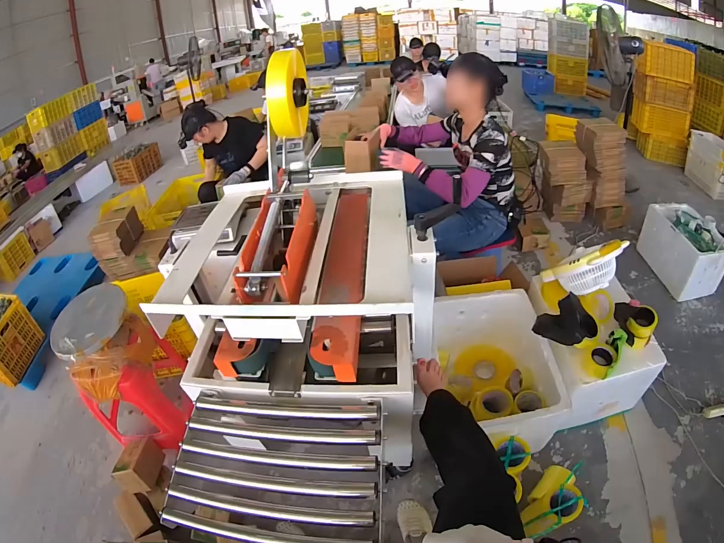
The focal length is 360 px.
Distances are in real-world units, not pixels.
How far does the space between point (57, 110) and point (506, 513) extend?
6764 millimetres

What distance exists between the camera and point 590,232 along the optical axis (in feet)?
6.811

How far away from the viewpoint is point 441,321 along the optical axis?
1296mm

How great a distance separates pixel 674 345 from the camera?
1.270 m

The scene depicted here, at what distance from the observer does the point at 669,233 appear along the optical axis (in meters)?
1.474

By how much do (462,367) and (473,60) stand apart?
1241 mm

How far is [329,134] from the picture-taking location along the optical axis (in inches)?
90.77

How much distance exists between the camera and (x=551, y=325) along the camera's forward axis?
3.331 ft

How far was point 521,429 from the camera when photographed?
0.867m

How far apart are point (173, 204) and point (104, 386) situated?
65.36 inches

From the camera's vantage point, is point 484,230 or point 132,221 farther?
point 132,221

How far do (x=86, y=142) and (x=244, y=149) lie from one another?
4225 millimetres

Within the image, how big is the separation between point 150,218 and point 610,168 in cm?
293.3

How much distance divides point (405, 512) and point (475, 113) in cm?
147.5

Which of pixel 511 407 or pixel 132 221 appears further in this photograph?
pixel 132 221

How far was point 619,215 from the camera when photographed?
204.9cm

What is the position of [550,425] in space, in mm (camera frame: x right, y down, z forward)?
(542, 456, 884)

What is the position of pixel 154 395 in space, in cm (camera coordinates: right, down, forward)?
(-68.5, 41.5, 100.1)

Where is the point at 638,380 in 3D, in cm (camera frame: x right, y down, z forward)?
(89.8, 37.3, 89.2)

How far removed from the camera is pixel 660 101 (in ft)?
8.518

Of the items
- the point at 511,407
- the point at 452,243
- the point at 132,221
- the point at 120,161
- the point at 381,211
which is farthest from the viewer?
the point at 120,161

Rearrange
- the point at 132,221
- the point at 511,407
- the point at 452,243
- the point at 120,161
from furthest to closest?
the point at 120,161 > the point at 132,221 > the point at 452,243 > the point at 511,407

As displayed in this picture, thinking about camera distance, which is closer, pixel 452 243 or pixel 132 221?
pixel 452 243
